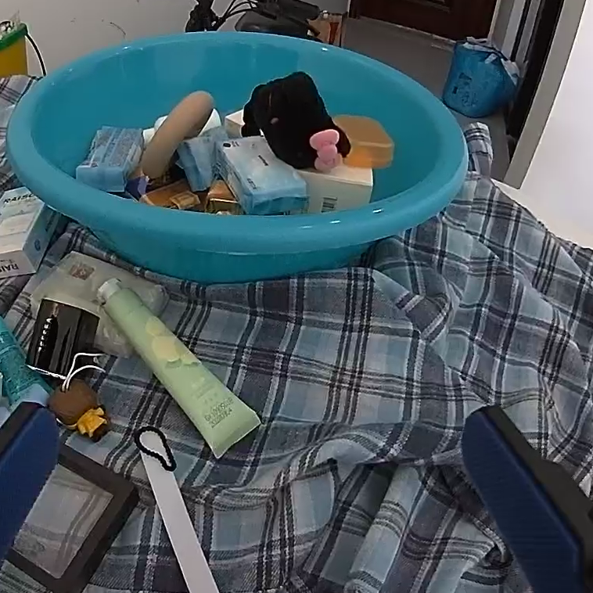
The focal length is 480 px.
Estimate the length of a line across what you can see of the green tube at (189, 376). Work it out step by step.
Physical span ≈ 11.8 cm
Opposite edges: (113, 279), (239, 439)
Span in the image = sqrt((239 - 113)^2 + (439 - 279)^2) = 204 px
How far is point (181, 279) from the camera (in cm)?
30.4
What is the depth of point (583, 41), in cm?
106.1
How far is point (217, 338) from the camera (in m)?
0.300
